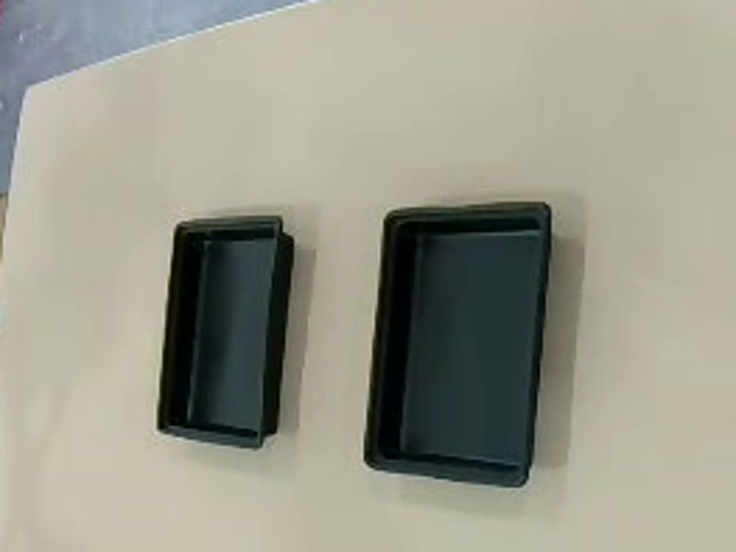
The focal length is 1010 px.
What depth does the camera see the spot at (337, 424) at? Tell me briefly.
Approximately 785 millimeters.

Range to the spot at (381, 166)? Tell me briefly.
Approximately 791 millimeters.

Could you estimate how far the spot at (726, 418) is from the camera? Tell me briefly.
Roughly 584 millimeters.

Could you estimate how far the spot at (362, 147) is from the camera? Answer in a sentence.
It's roughly 808 millimeters from the lens.

